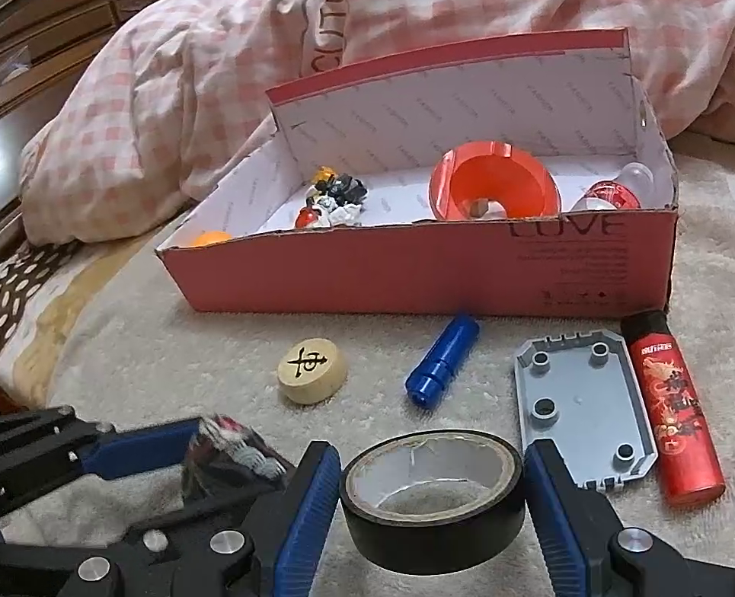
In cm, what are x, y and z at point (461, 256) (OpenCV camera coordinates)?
(3.8, -1.7, 18.6)

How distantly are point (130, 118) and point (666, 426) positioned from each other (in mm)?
541

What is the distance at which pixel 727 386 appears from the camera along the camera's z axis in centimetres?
13.2

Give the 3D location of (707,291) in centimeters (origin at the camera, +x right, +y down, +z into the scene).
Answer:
(15.1, -0.6, 17.0)

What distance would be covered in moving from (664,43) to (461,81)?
144mm

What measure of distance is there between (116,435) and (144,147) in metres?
0.379

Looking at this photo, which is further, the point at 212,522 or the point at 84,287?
the point at 84,287

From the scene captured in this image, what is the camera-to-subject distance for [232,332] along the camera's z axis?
10.36 inches

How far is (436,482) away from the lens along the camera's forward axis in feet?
0.426

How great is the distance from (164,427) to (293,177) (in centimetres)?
27.0

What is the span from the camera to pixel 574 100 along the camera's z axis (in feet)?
0.881

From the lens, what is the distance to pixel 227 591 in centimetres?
6.3

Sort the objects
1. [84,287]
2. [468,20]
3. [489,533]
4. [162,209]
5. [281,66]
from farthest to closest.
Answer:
[162,209], [84,287], [281,66], [468,20], [489,533]

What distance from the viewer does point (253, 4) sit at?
0.377 m

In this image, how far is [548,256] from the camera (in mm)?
171

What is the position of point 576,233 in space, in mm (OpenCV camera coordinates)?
(76, -25, 159)

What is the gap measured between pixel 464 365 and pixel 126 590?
152 mm

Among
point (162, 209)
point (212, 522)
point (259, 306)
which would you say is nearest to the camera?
point (212, 522)

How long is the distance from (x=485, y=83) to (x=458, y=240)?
0.168 meters

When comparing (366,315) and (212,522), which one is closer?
(212,522)

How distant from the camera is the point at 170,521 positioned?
0.118 meters

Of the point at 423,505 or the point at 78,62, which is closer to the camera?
the point at 423,505

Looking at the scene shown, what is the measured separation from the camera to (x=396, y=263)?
20.1 cm
